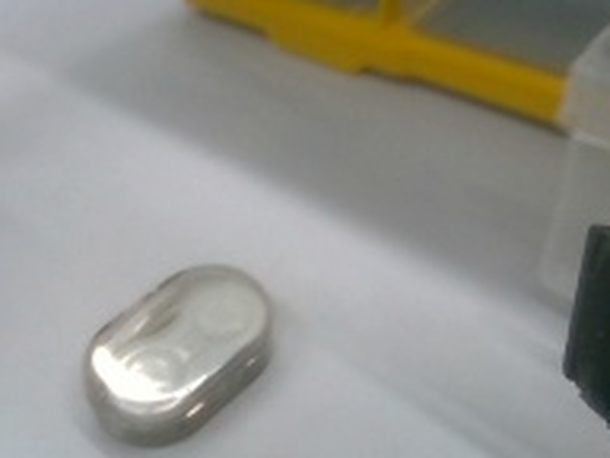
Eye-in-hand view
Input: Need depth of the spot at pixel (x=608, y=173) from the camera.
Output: Approximately 6.9 inches
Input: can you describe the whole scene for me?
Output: a shiny silver piece with rounded ends lies on a plain white surface. behind it there's part of a yellow plastic frame, with some translucent plastic off to the right. a dark piece, likely a gripper finger, pokes in at the right edge, and the picture is a bit blurry.
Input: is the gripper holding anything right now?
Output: nothing that can be seen
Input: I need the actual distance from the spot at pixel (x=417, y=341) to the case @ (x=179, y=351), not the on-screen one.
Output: Approximately 3.0 inches
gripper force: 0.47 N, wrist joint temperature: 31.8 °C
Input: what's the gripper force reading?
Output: 0.47 N
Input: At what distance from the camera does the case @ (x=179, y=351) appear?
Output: Approximately 8.0 inches
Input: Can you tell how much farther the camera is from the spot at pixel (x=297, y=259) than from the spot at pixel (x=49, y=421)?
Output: Approximately 1.9 inches
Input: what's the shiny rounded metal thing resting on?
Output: the shiny metal piece is lying on a white surface.
